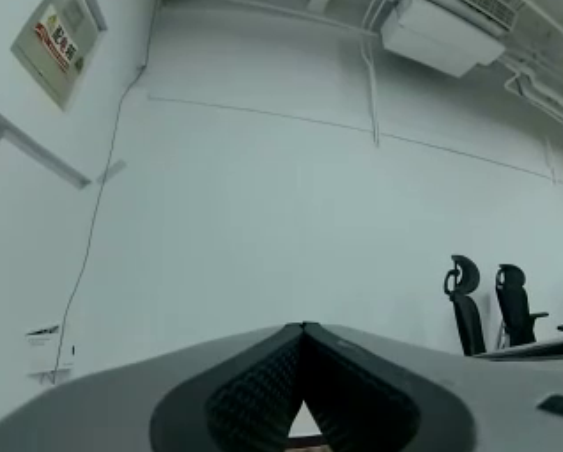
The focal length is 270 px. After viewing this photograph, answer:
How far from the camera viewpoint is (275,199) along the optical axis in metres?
1.510

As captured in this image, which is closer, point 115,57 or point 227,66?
point 115,57

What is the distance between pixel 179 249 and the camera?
1377 mm

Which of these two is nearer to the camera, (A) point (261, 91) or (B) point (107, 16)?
(B) point (107, 16)

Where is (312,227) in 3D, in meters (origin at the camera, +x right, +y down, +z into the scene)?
(0.177, 0.011, 1.526)

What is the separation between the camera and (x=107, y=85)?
1.169 metres

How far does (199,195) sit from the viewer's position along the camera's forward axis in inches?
56.48

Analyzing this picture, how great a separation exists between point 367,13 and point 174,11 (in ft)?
4.797

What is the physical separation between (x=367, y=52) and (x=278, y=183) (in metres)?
1.316

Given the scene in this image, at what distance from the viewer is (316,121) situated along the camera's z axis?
64.36 inches

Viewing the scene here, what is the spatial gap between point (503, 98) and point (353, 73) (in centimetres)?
186.9

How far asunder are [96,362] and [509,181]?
3.282 metres

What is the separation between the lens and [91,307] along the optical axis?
1241mm

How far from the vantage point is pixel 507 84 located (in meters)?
1.685

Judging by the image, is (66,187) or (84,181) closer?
(66,187)

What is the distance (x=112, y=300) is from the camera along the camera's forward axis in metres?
1.270

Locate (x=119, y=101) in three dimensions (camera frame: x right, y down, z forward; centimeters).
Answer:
(-96.0, -70.7, 134.1)

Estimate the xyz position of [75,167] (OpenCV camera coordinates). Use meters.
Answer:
(-0.960, -0.251, 1.057)

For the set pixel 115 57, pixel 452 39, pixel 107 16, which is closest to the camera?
pixel 107 16

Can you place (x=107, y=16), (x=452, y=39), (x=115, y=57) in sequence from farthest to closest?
(x=452, y=39) → (x=115, y=57) → (x=107, y=16)

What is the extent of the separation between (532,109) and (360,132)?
2.568 meters

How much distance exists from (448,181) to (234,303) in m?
1.706

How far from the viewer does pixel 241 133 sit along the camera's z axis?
5.022ft
